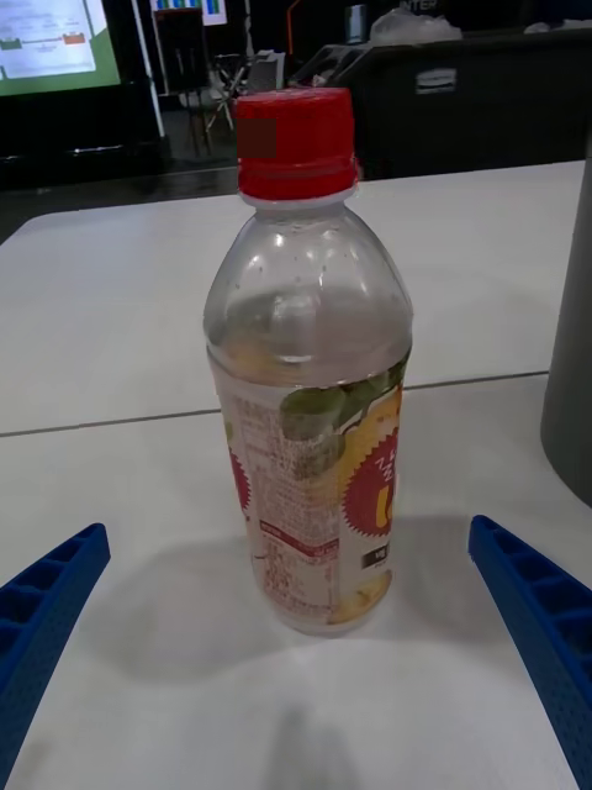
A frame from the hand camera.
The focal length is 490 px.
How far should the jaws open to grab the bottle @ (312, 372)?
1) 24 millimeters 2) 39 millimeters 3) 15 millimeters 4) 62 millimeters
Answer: 4)
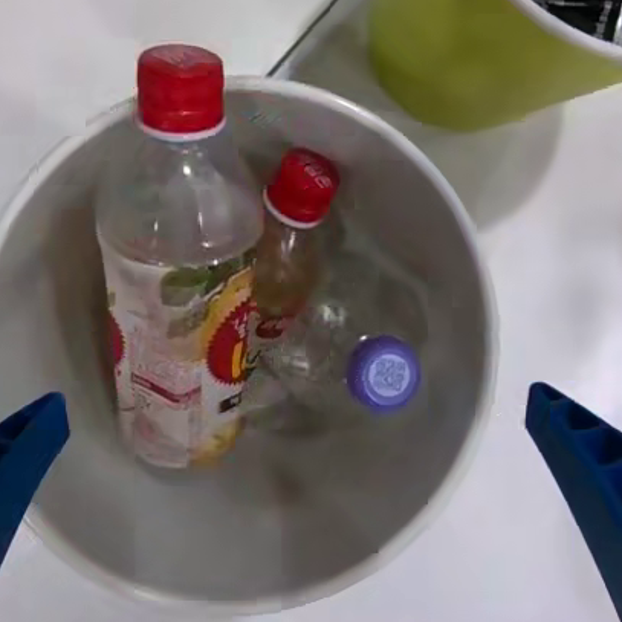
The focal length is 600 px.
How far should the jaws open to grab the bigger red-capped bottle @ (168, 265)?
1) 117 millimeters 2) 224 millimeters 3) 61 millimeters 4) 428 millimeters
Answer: 3)
